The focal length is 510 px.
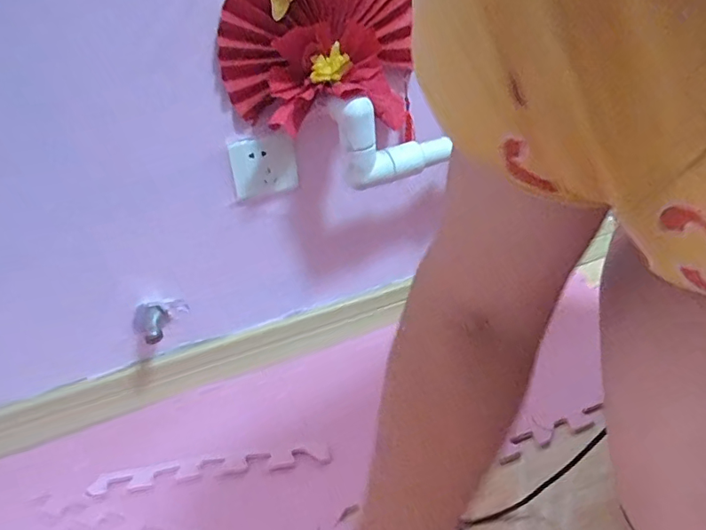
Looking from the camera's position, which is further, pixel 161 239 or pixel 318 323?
pixel 318 323

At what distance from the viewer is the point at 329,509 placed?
55.0 cm

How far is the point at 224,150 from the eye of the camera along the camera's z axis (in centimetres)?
63.6

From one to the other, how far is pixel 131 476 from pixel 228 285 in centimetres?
27.5

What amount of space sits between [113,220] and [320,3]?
1.209ft

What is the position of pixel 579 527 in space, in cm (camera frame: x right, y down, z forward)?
(22.7, 26.3, 50.8)

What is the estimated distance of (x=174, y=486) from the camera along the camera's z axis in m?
0.597

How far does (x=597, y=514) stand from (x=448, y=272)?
1.171 ft

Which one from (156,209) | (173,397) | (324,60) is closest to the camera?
(324,60)

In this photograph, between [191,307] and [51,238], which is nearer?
[51,238]

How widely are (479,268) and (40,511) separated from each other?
60.4cm

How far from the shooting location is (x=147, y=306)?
695 millimetres

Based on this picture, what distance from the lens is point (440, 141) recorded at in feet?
2.126

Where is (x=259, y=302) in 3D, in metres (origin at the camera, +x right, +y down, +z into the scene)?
(-0.140, 0.056, 0.751)

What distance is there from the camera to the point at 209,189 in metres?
0.658

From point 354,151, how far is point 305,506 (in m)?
0.408

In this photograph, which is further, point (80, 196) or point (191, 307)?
point (191, 307)

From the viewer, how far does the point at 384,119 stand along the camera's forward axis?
2.155 ft

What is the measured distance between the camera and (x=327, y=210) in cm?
73.1

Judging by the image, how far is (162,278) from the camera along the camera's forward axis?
68.9 centimetres

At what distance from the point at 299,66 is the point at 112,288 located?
38.5 cm

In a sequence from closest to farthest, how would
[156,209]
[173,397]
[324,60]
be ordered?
[324,60] → [156,209] → [173,397]

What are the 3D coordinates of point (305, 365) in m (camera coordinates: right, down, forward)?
(-0.073, 0.155, 0.775)
